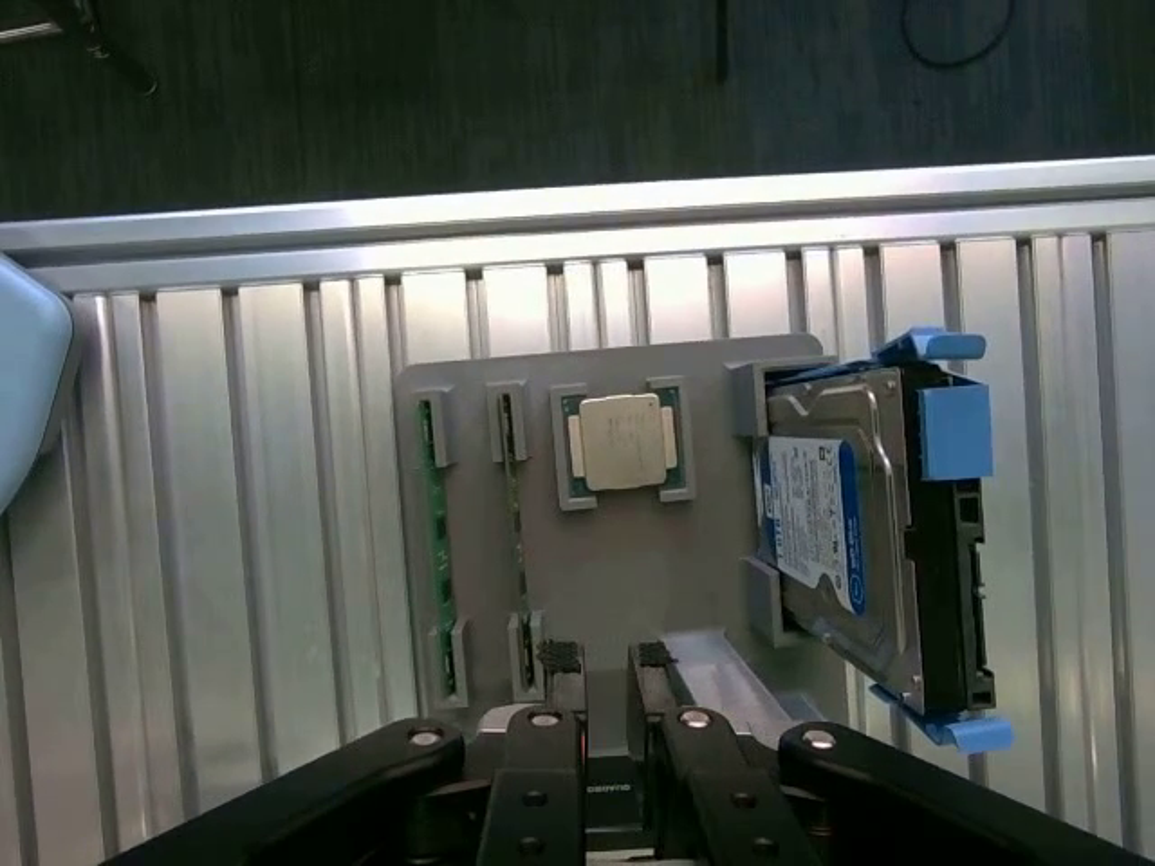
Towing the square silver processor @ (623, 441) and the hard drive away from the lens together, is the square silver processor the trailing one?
no
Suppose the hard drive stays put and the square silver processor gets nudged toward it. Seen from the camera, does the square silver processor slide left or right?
right
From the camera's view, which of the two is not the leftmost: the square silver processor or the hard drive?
the hard drive
